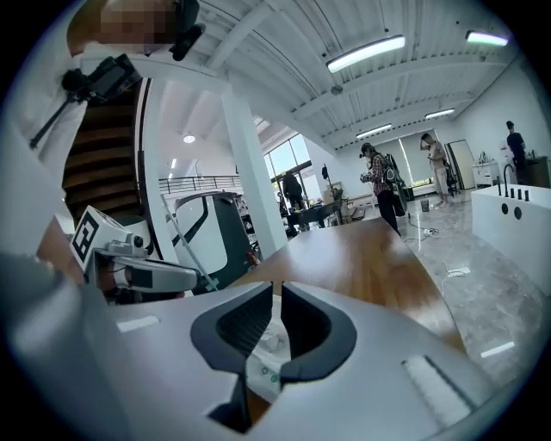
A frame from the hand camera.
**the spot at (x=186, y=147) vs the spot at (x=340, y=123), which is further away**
spot at (x=186, y=147)

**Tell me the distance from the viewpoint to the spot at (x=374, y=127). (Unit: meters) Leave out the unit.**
2.94

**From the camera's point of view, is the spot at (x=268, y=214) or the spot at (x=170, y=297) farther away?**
spot at (x=268, y=214)

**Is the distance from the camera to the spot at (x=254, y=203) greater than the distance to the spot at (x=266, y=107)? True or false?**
False.

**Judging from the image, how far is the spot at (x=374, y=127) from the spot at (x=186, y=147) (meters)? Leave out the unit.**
7.89

